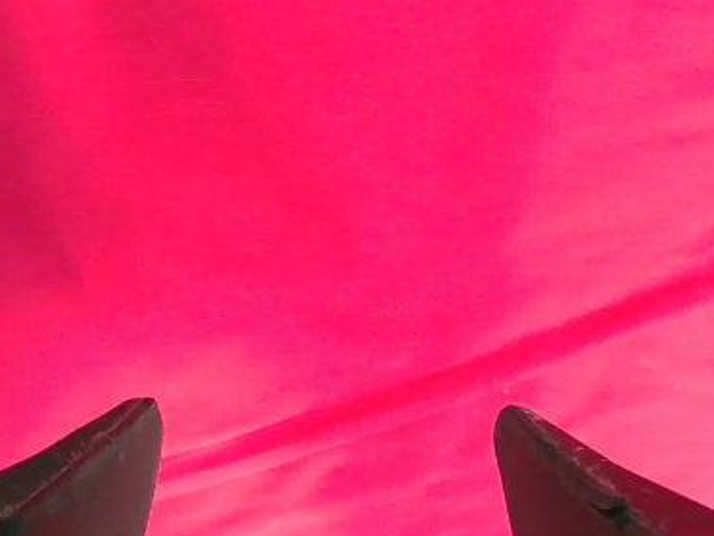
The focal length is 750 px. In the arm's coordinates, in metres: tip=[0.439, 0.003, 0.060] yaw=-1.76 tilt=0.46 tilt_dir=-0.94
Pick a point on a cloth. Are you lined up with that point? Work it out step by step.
Cloth: at (336, 154)
Going straight down, the gripper lands at: (268, 308)
Offset right in the picture ≈ 0.017 m
Offset up in the picture ≈ 0.039 m
Picture right, in the arm's axes = (cos(yaw), sin(yaw)) = (cos(-1.76), sin(-1.76)) = (-0.188, -0.982)
Picture up, in the arm's axes = (-sin(yaw), cos(yaw)) = (0.982, -0.188)
Move = offset right × picture right + offset up × picture up = 0.017 × (-0.188, -0.982) + 0.039 × (0.982, -0.188) = (0.035, -0.024) m
New position = tip + move = (0.439, 0.003) + (0.035, -0.024) = (0.474, -0.021) m
Length of the move = √(0.035² + (-0.024)²) = 0.042 m
Lined up (within 0.02 m)? 0.042 ≥ 0.02, so no
